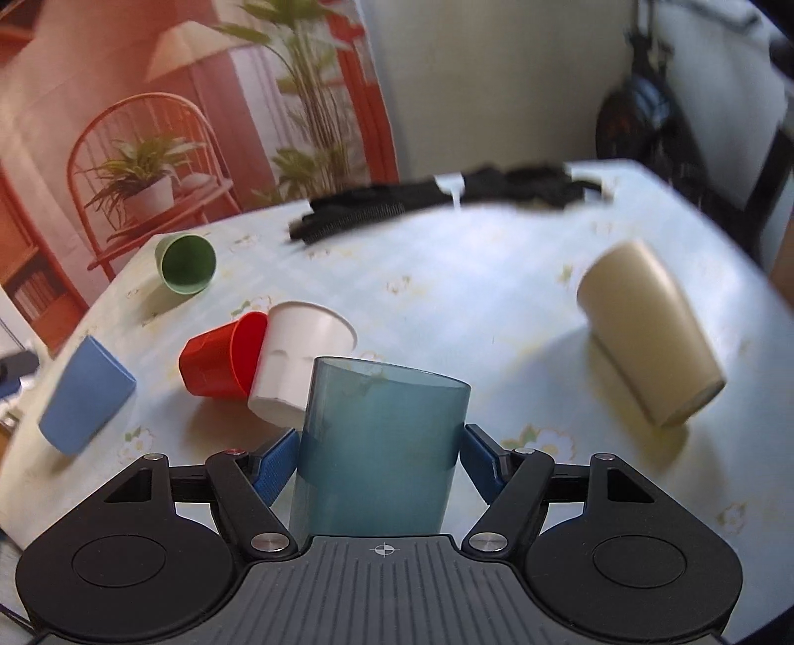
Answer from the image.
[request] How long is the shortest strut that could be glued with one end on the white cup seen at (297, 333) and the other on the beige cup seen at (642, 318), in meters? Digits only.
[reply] 0.150
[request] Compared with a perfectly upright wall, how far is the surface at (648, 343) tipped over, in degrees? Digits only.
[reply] 44
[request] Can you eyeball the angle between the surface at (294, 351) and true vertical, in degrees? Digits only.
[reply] 69
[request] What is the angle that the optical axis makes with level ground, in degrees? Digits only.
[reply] 43
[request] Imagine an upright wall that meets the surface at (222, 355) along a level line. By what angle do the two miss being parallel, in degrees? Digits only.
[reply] 51
